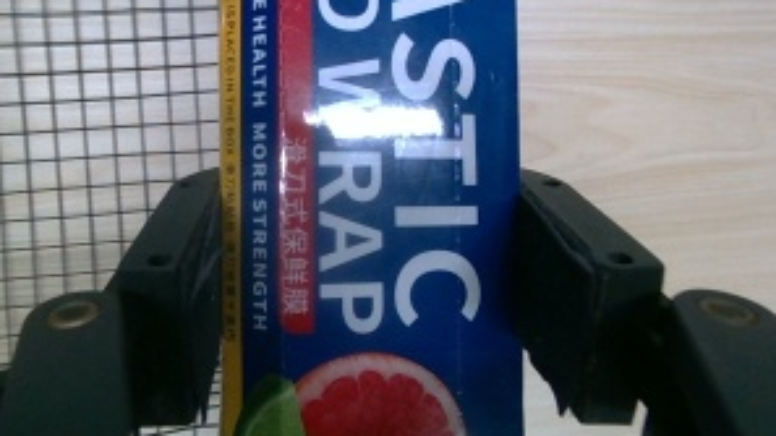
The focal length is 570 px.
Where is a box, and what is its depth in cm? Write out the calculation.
Pixel: (374, 356)
Edges: (222, 175), (514, 174)
Size in the image = sqrt((514 - 222)^2 + (175 - 174)^2) = 292 px
Real size ≈ 4.7 cm
Depth = focal length * real size / size in the image = 570 * 4.7 / 292 = 9.2 cm
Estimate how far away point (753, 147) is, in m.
0.290
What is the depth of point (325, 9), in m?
0.088
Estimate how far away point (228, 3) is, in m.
0.090
